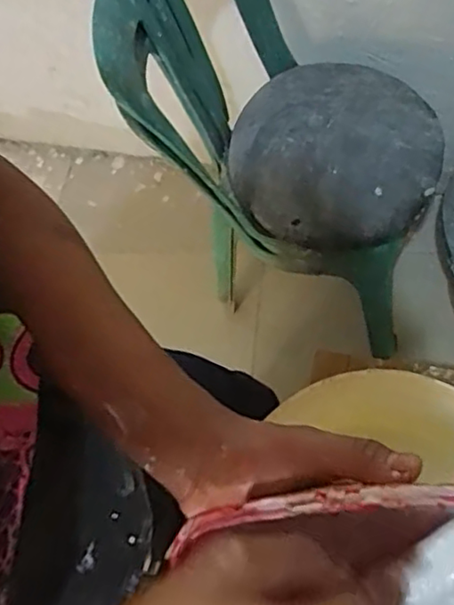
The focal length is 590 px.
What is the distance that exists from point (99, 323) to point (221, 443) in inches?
4.12

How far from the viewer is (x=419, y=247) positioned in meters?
1.495

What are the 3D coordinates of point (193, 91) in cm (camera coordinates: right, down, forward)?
(-5.8, -35.9, 96.5)

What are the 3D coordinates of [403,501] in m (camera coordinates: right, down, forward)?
(0.078, 0.082, 0.268)

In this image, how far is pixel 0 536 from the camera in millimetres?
353

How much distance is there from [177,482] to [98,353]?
0.286ft

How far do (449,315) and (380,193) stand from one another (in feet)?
2.291

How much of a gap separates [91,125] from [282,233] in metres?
1.021

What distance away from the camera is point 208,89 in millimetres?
996

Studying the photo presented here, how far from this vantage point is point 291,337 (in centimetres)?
159.6

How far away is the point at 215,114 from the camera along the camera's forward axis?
1.052 meters

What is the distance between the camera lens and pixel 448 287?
4.874ft

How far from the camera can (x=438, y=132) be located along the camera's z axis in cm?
96.4

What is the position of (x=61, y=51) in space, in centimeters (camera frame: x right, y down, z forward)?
(-40.7, -62.7, 144.2)

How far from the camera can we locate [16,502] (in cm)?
36.3

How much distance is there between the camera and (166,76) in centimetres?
91.0

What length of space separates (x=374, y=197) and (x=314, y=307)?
0.667m
